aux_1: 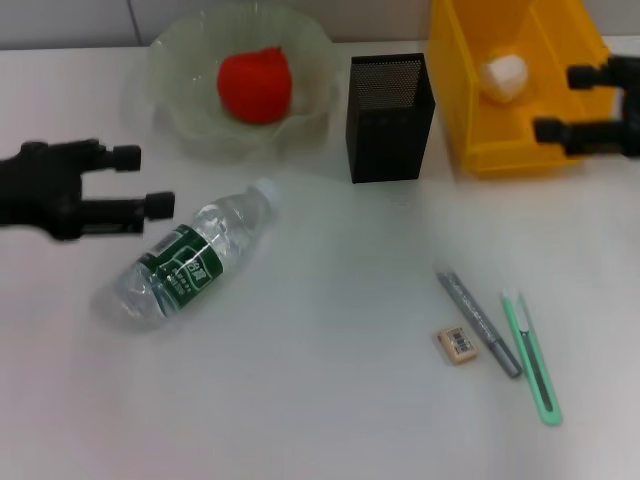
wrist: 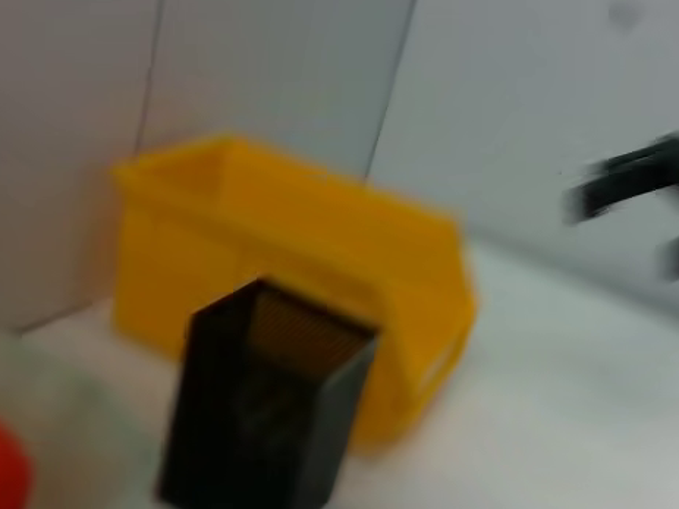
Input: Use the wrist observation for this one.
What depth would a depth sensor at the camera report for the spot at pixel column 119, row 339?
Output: 59.1 centimeters
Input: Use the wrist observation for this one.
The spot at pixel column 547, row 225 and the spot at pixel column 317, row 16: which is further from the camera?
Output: The spot at pixel column 547, row 225
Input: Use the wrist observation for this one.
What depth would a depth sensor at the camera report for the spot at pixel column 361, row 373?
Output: 44.8 centimeters
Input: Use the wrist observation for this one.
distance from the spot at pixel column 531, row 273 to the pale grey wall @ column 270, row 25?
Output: 37.6 centimeters
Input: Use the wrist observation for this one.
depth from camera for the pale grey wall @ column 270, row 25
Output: 69.5 centimeters
